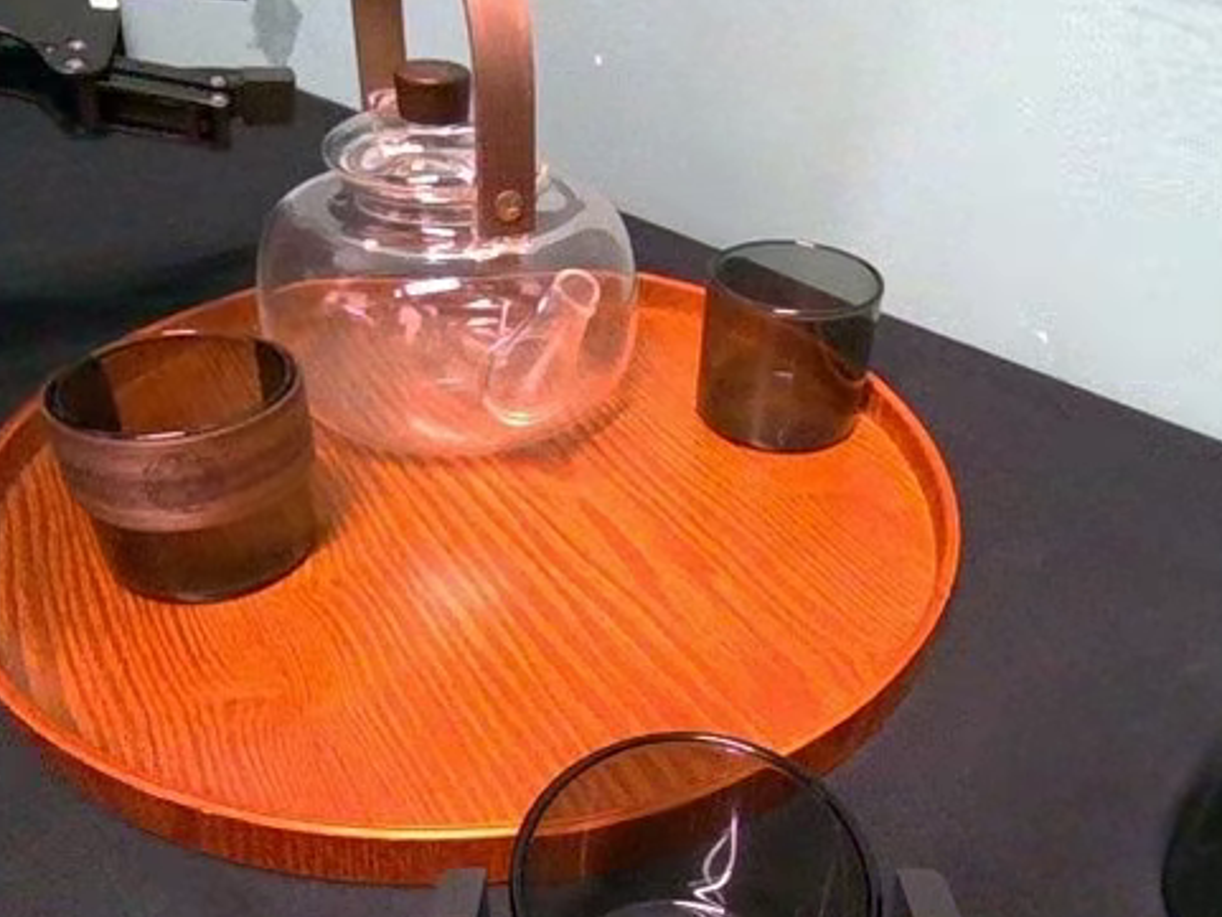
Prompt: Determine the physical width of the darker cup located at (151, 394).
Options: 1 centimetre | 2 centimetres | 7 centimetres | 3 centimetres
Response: 7 centimetres

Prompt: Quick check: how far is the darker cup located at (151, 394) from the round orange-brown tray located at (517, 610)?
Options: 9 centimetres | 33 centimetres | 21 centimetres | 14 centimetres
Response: 14 centimetres

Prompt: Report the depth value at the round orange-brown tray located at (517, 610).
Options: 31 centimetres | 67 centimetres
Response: 31 centimetres

